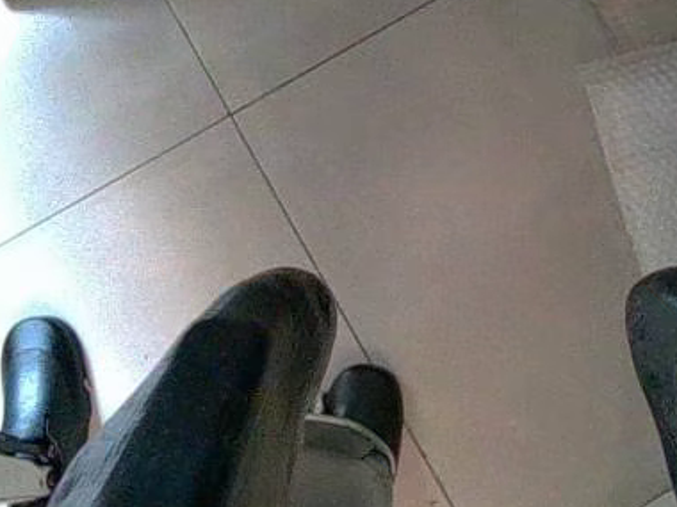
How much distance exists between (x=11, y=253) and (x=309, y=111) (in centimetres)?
30.1

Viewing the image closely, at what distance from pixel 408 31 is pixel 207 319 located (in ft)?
2.081

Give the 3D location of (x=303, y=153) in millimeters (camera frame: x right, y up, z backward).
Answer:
(-31, 93, -675)

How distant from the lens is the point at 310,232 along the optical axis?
2.205ft

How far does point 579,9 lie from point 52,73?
502 mm

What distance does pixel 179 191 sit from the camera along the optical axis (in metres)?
0.684

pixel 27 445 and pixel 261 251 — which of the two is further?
pixel 261 251

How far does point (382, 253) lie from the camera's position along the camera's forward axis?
0.666m

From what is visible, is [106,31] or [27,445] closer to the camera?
[27,445]

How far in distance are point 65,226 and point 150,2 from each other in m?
0.225

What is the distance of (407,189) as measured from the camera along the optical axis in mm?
666

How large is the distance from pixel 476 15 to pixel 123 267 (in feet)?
1.327

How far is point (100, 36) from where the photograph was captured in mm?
697

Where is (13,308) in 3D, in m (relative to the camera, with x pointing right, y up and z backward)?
(-0.292, -0.049, -0.691)

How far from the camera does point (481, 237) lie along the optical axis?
0.658 metres

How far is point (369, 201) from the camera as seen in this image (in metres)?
0.668

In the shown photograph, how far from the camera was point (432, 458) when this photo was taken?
25.99 inches

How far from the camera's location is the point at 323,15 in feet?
2.228

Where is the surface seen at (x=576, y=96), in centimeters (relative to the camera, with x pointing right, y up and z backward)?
(22.4, 14.8, -65.5)

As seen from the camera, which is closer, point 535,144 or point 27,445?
point 27,445

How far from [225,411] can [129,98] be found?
0.672m
